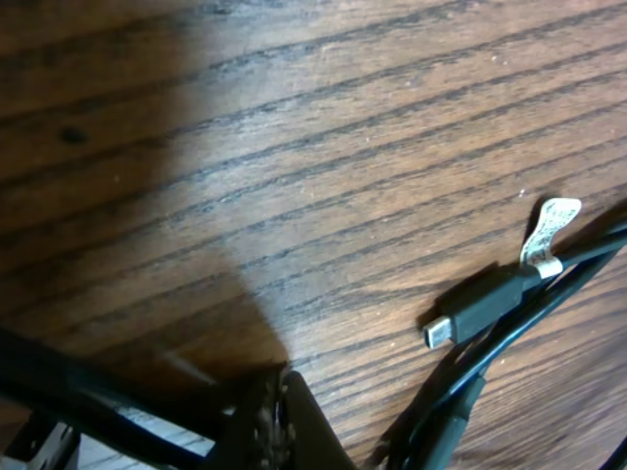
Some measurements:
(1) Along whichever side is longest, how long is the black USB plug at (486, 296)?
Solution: 3.3 centimeters
